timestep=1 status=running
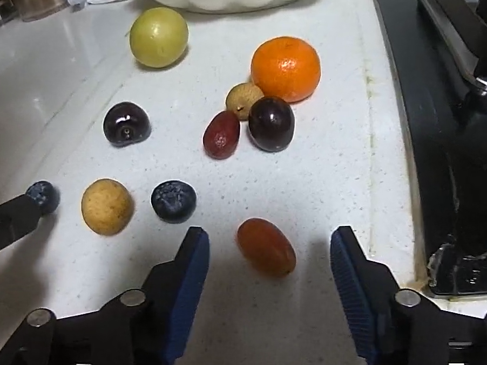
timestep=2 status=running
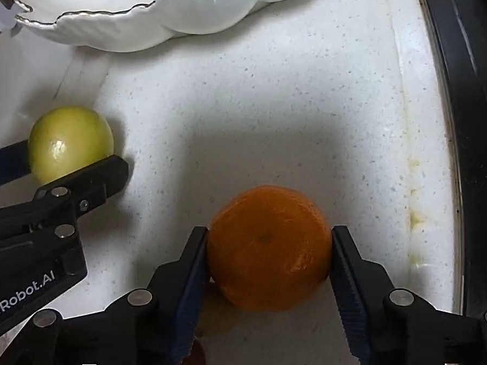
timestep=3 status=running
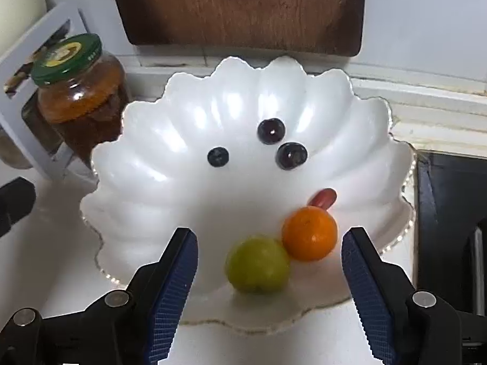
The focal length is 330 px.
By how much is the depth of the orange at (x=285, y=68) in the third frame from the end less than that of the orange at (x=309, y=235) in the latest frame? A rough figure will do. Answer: 5 centimetres
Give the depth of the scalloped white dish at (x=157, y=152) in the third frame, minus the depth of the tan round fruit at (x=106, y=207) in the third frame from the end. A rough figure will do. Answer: 20 centimetres
